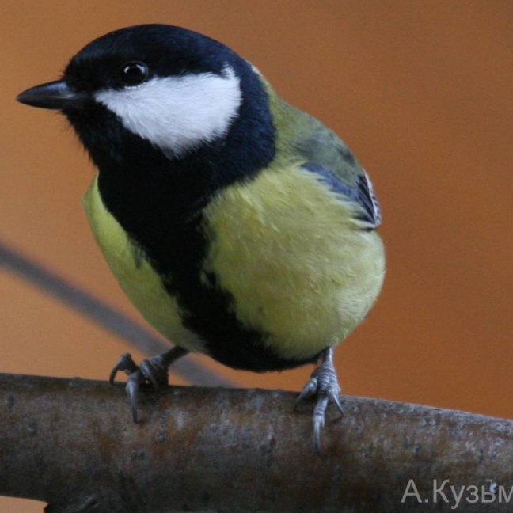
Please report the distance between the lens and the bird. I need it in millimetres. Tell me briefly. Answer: The bird appears at a camera distance of 254mm.
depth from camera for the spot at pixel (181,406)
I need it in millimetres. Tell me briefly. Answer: The z-distance from the camera to the spot at pixel (181,406) is 254mm.
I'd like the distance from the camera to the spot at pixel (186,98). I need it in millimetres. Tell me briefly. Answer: The spot at pixel (186,98) has a depth from the camera of 253mm.
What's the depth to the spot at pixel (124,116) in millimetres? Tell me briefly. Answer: The distance from the camera to the spot at pixel (124,116) is 251mm.
